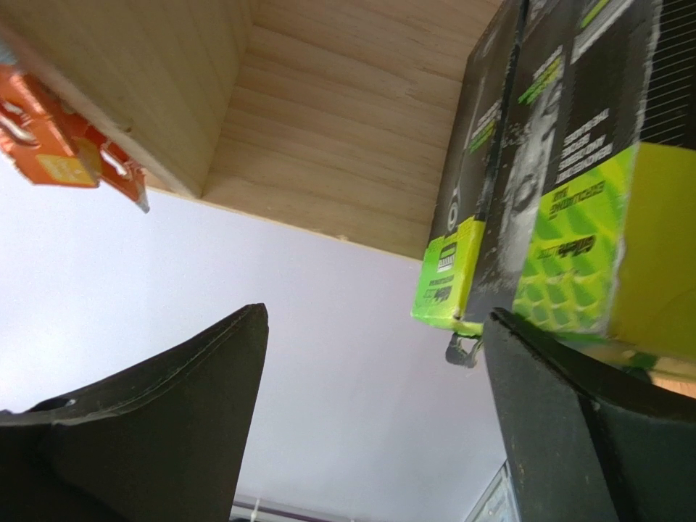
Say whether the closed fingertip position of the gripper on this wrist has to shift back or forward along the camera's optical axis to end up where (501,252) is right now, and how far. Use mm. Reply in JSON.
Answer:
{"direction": "forward", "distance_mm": 25}

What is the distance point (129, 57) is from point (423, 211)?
0.632 ft

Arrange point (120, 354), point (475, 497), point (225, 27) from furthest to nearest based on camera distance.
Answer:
point (475, 497) > point (120, 354) > point (225, 27)

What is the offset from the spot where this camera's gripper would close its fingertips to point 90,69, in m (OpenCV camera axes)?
(-0.089, -0.077, 0.002)

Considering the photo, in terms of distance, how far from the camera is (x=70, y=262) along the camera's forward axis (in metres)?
0.56

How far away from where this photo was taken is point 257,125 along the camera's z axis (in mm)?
307

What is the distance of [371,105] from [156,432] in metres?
0.27

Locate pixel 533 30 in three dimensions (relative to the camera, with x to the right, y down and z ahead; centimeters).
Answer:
(8.4, -10.4, 20.5)

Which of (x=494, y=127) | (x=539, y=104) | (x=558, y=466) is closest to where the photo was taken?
(x=558, y=466)

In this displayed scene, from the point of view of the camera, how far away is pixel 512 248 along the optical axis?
16.5cm

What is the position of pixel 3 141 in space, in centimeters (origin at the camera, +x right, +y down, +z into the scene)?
(-10.9, -3.8, 15.4)

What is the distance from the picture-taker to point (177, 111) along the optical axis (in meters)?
0.23

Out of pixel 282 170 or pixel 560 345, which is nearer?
pixel 560 345

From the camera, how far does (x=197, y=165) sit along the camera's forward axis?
0.28 metres

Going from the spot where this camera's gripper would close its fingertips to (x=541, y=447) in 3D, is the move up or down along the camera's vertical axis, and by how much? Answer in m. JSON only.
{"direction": "down", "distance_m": 0.022}

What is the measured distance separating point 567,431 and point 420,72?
11.25 inches

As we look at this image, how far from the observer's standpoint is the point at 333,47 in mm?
315

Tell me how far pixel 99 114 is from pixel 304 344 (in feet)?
1.48

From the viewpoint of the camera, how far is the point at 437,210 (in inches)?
11.64

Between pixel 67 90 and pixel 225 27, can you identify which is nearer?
pixel 67 90

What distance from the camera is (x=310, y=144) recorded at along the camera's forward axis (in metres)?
0.31

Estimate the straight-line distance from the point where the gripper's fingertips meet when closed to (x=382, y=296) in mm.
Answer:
395

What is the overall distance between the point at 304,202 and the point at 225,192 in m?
0.05

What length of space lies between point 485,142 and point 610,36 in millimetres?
91

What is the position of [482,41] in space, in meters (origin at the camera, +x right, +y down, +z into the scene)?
(0.085, -0.138, 0.288)

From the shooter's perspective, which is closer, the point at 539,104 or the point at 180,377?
the point at 180,377

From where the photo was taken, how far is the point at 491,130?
21.3 centimetres
